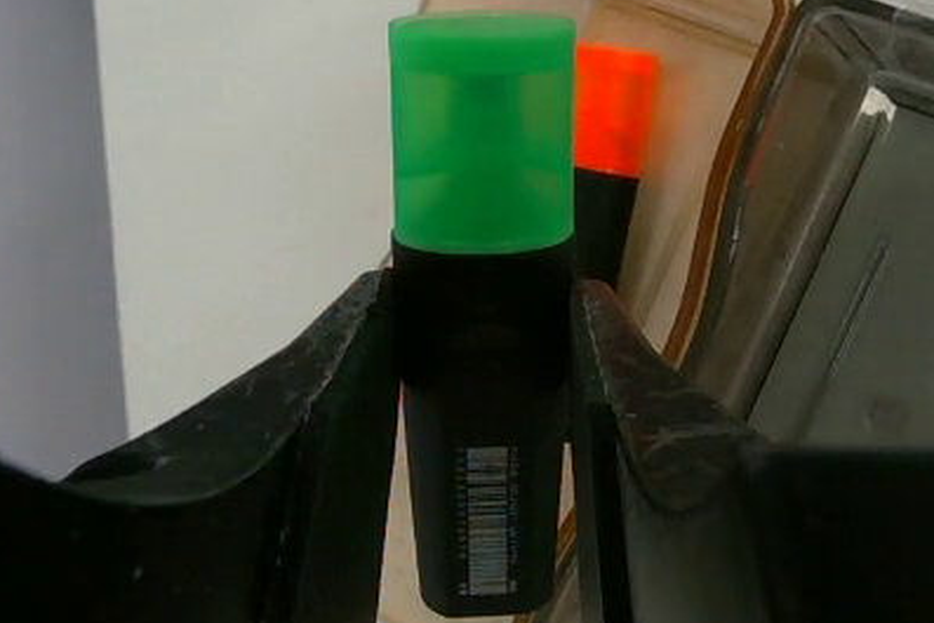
Is the separation between the green-capped highlighter @ (x=483, y=81) and the tool tip below 0.021 meters? Return a boolean.
=> False
left or right of the jaws: the orange-capped highlighter @ (x=615, y=76)
=> The orange-capped highlighter @ (x=615, y=76) lies to the gripper's right.
What is the depth value of the orange-capped highlighter @ (x=615, y=76)? Report lengths in m.
=> Judging by eye, the orange-capped highlighter @ (x=615, y=76) is 0.239 meters from the camera.
